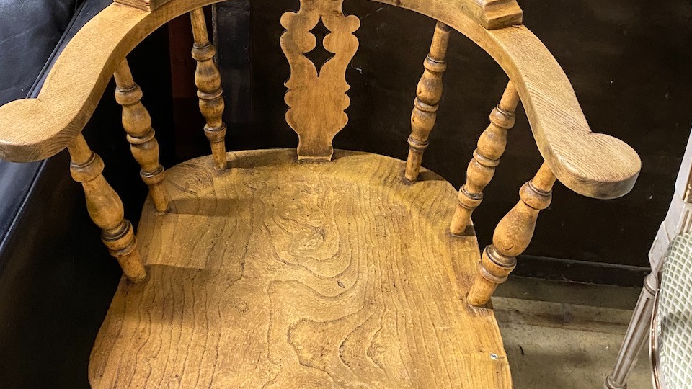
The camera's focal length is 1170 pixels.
Operator: For this image, determine the depth of the saddle seat near [304, 313]. A rough figure will do.
Robot: ~1.3 metres
